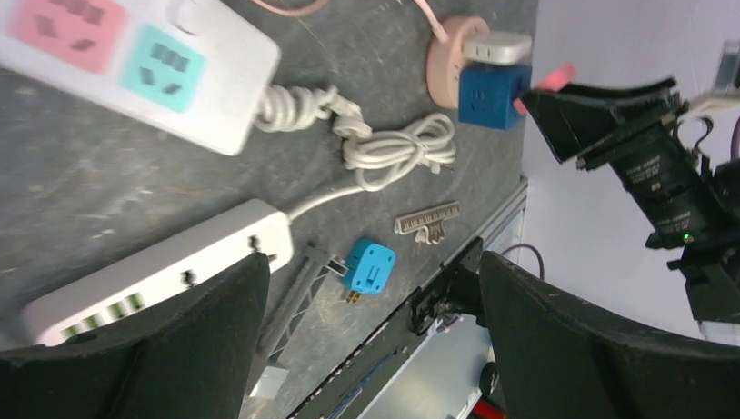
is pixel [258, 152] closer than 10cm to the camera No.
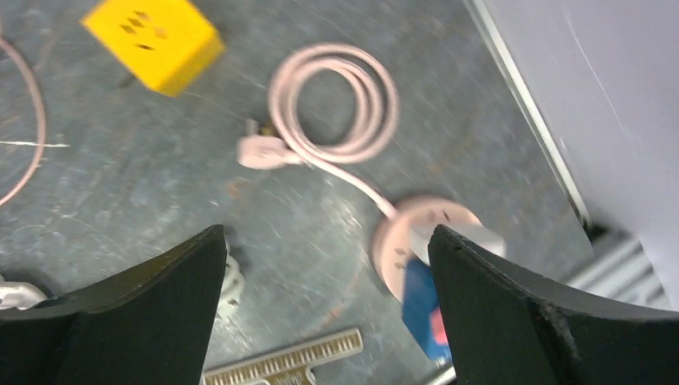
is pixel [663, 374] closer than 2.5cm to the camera No.
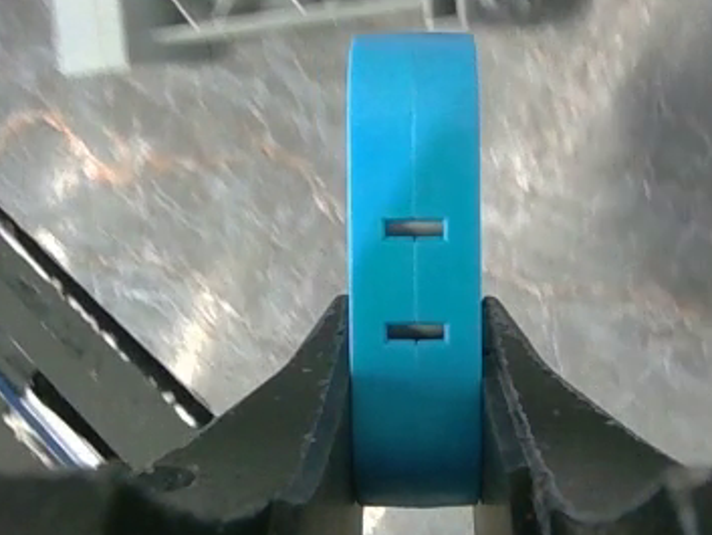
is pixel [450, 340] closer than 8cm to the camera No.
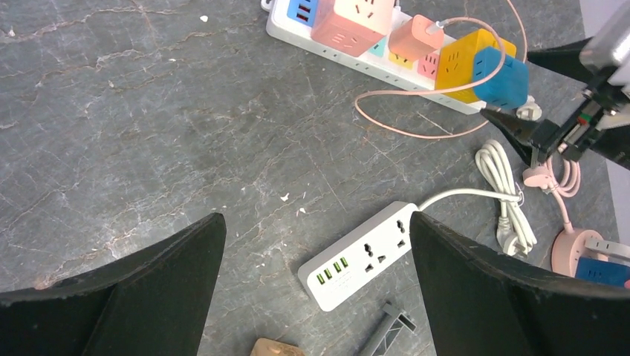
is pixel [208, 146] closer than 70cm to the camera Yes.
